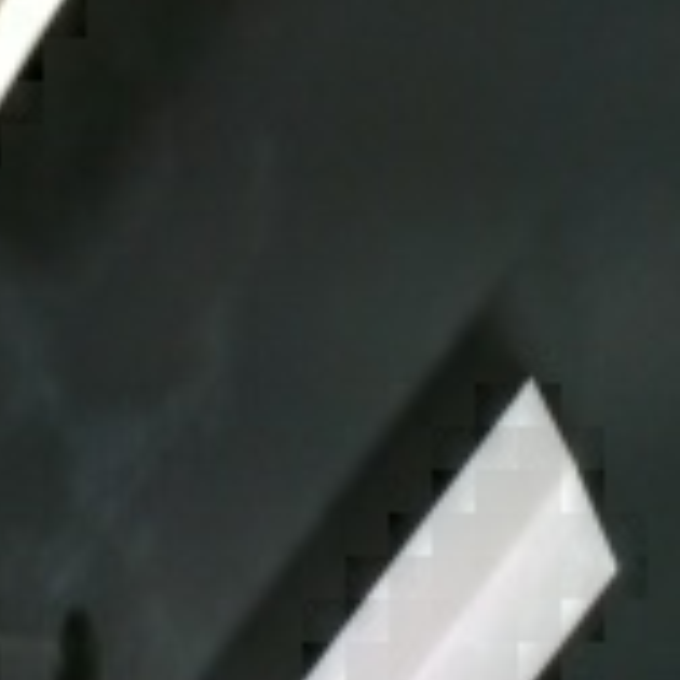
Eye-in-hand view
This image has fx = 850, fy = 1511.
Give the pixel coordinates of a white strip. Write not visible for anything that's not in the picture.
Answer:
<461, 623>
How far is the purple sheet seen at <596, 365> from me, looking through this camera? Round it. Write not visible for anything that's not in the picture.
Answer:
not visible
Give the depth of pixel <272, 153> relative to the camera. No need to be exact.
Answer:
roughly 202 millimeters
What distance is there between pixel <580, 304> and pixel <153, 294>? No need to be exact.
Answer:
roughly 108 millimeters
